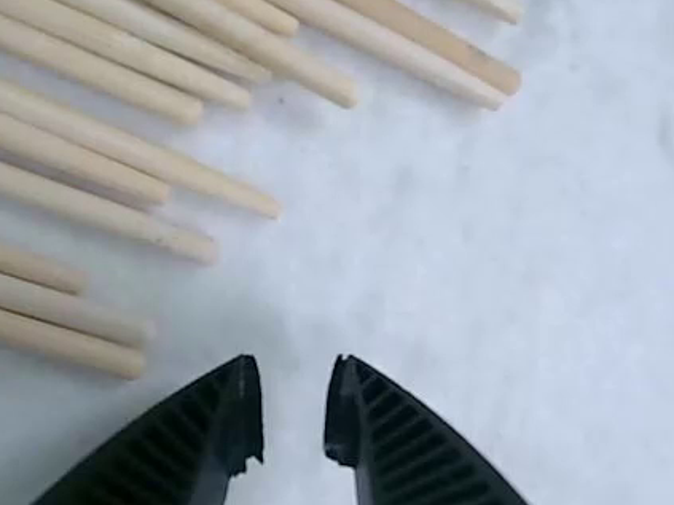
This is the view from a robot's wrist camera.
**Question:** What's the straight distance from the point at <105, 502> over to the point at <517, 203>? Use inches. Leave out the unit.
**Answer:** 4.4

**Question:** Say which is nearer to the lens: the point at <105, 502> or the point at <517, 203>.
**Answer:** point at <105, 502>

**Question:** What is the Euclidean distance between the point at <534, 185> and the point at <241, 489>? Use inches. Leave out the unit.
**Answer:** 3.7

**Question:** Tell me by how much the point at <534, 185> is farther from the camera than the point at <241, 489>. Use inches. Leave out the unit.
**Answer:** 1.0

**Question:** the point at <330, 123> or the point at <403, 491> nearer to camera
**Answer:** point at <403, 491>

